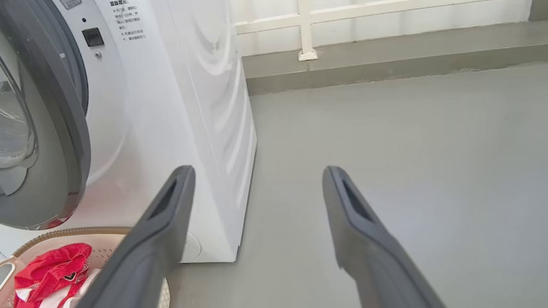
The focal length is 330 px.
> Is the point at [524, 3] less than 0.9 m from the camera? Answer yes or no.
No.
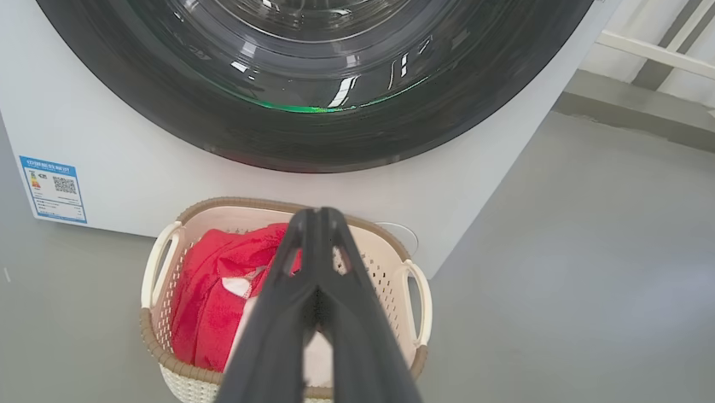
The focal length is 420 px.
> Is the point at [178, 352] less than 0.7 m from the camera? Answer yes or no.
Yes.
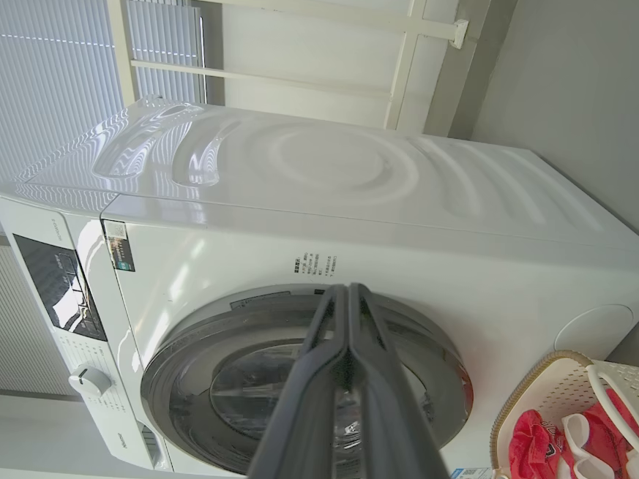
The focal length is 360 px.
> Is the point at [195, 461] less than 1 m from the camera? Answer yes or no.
Yes.
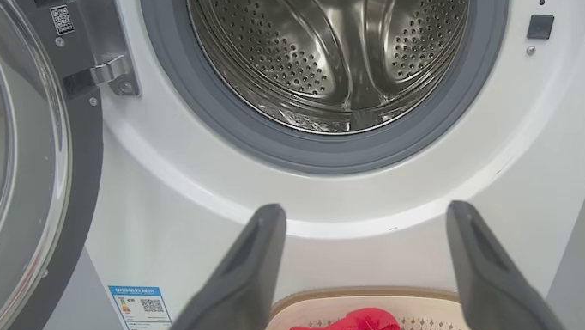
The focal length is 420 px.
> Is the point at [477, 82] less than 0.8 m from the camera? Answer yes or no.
Yes.
